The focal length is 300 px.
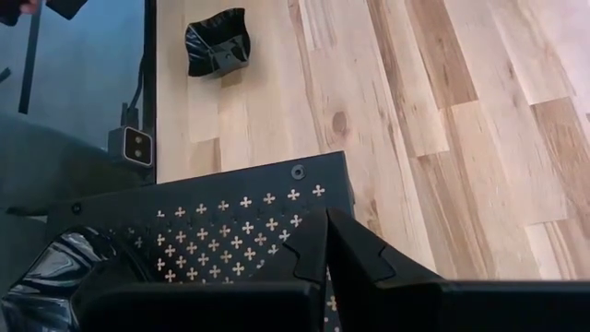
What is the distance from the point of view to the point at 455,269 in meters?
0.289

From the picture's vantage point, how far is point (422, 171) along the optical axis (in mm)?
320

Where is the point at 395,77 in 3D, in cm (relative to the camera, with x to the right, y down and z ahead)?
(11.3, -10.5, 35.4)

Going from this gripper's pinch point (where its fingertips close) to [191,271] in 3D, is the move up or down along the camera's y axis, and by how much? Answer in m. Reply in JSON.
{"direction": "down", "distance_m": 0.048}

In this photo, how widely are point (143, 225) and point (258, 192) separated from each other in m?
0.087

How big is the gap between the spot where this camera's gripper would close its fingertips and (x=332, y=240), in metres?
0.024

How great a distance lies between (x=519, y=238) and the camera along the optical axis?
283 mm

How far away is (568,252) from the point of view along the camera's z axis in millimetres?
272

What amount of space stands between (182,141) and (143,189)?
19.7 centimetres

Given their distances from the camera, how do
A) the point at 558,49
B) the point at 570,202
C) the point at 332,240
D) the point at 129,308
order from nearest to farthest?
the point at 129,308 → the point at 332,240 → the point at 570,202 → the point at 558,49

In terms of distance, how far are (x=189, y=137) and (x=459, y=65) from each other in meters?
0.345

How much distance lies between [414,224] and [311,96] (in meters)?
0.192

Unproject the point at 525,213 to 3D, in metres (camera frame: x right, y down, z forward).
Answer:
(0.219, 0.045, 0.287)

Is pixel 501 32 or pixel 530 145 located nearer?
pixel 530 145

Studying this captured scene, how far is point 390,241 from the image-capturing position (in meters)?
0.309

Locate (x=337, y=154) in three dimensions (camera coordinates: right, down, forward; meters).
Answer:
(0.024, -0.008, 0.187)

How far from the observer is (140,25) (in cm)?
47.4

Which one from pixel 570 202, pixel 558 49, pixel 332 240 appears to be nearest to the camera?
pixel 332 240

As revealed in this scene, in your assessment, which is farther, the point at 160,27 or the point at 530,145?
the point at 160,27

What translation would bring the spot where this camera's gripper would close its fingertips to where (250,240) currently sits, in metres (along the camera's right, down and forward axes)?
(-0.041, 0.027, 0.076)

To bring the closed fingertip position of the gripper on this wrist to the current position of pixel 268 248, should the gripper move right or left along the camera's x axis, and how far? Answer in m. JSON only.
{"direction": "left", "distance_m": 0.030}

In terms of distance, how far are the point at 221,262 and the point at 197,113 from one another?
0.889 ft

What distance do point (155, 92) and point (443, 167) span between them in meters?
0.396

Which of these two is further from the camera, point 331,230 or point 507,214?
point 507,214

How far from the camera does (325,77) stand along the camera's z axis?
375mm

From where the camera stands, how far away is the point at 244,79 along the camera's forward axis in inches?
15.83

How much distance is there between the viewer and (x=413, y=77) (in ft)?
1.144
